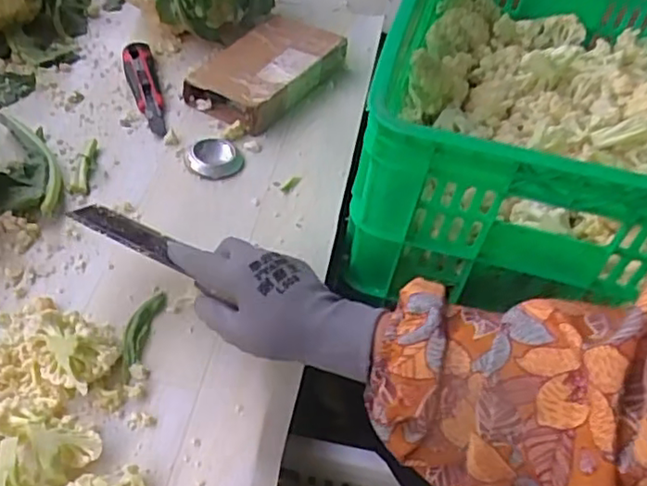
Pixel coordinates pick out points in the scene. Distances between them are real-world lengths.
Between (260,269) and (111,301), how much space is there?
6.83 inches

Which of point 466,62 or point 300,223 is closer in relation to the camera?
point 300,223

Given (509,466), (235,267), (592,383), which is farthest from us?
(235,267)

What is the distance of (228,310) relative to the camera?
473mm

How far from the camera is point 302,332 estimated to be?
1.434 ft

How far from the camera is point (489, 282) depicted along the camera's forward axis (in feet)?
2.049

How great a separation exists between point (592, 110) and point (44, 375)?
26.55 inches

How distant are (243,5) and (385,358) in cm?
66.1

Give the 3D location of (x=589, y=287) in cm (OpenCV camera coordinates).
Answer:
(23.5, 4.6, 59.5)

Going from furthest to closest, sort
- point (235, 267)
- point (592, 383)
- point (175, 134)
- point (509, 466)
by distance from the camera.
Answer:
point (175, 134), point (235, 267), point (509, 466), point (592, 383)

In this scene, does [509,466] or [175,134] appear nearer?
[509,466]

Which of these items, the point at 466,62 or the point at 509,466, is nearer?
the point at 509,466

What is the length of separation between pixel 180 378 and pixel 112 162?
30.2 cm

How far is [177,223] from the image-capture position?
0.644m

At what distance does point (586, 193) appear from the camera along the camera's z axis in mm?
532

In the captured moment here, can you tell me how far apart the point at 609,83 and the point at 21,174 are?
0.698 metres

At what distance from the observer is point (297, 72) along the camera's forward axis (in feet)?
2.659

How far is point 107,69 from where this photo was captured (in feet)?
2.759

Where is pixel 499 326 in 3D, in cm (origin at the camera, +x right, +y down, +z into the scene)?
(11.4, 5.9, 42.6)

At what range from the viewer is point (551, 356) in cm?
40.3

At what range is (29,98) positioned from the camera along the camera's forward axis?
0.763 meters

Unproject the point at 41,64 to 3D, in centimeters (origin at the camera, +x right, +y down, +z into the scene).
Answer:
(-37.4, -23.0, 81.0)

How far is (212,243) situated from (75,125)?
0.253 m
